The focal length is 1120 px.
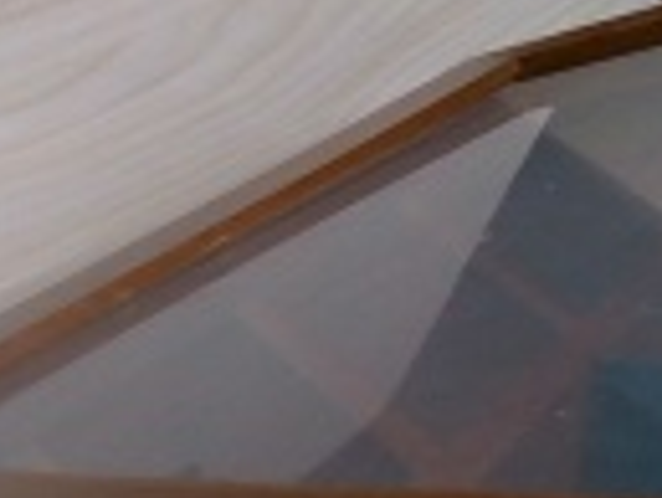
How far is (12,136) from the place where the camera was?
0.322 meters

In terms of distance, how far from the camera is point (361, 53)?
0.435m

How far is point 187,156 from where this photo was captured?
0.348 meters

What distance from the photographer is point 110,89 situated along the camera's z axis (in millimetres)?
358

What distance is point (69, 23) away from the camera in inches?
14.84

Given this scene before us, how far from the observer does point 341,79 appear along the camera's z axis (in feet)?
1.370

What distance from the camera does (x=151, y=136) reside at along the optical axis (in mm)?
349
